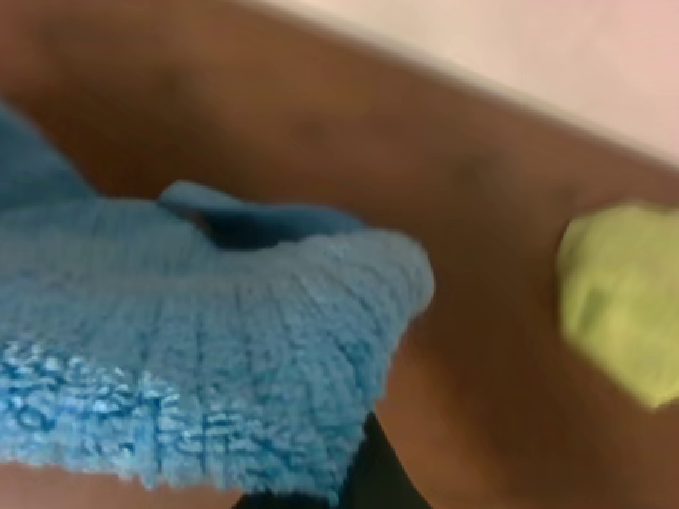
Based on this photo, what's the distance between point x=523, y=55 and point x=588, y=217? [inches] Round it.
6 inches
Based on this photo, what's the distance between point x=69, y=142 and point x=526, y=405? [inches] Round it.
14 inches
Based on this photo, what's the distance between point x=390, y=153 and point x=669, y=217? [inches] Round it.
9 inches
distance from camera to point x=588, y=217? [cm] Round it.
42 centimeters
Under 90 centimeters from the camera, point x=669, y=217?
yes
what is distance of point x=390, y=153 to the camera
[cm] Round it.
39 centimeters
